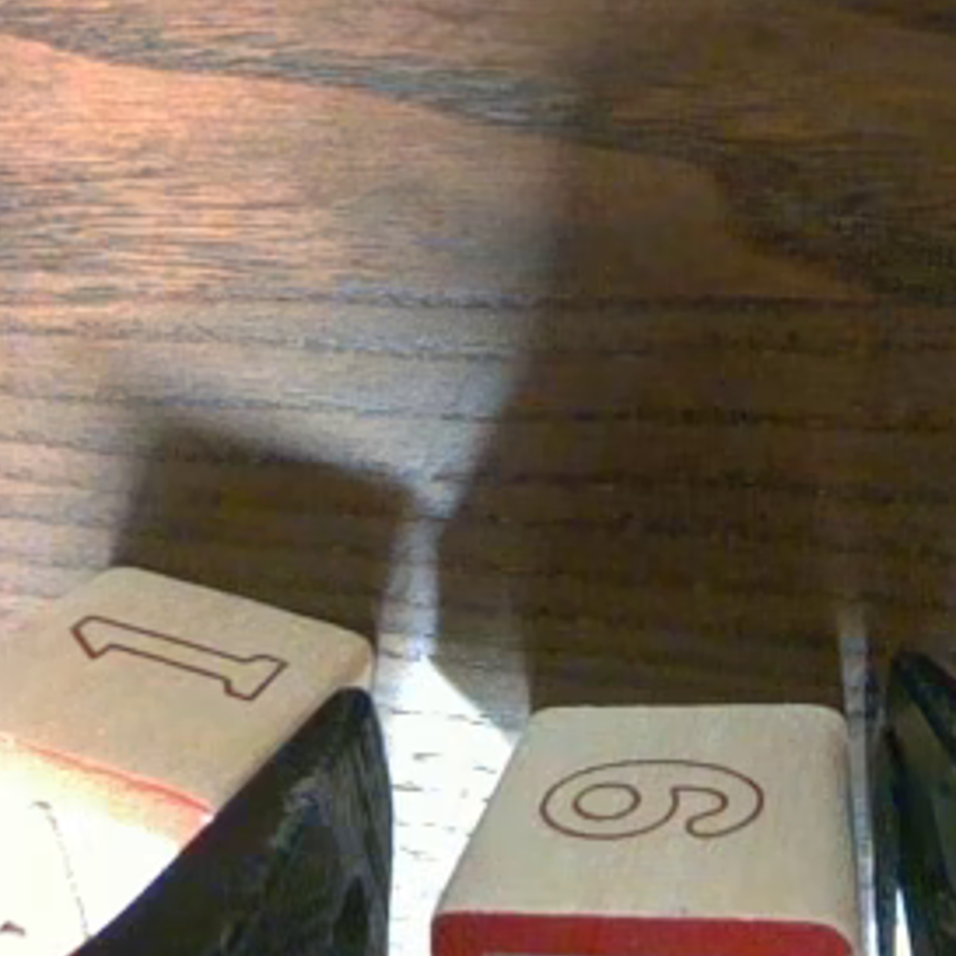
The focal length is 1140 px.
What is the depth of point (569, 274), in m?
0.101
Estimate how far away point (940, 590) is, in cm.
9.9
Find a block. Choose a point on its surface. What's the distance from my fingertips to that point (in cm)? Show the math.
Where the fingertips would meet: at (599, 776), depth ≈ 9.5 cm
Block: at (656, 870), depth ≈ 8.0 cm
Forward = object depth − fingertip depth = 8.0 − 9.5 = -1.5 cm
Right of the fingertips ≈ 0.4 cm
Down from the fingertips ≈ 0.1 cm
Distance = √(forward² + right² + down²) = √((-1.5)² + 0.4² + 0.1²) = 1.6 cm
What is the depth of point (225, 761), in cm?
8.7
